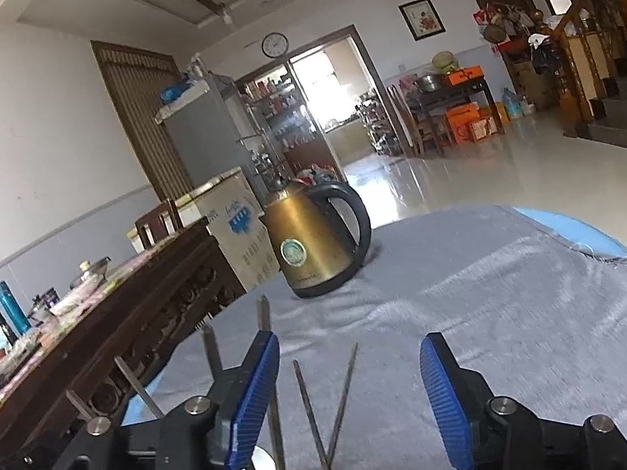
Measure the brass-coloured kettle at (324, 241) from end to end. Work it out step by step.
Physical span: about 20.4 cm
Edges: (301, 182), (341, 284)
Apparent span = sqrt((341 - 301)^2 + (284 - 182)^2) = 110 px
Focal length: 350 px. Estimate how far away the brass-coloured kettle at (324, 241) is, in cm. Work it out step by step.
Distance from the camera = focal length * physical span / apparent span = 350 * 20.4 / 110 = 64.9 cm
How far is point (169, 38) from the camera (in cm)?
305.7
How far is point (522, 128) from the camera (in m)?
3.508
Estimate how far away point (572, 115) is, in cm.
250.0
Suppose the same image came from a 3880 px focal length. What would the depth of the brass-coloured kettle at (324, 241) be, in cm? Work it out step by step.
Distance from the camera = focal length * physical span / apparent span = 3880 * 20.4 / 110 = 719.6 cm
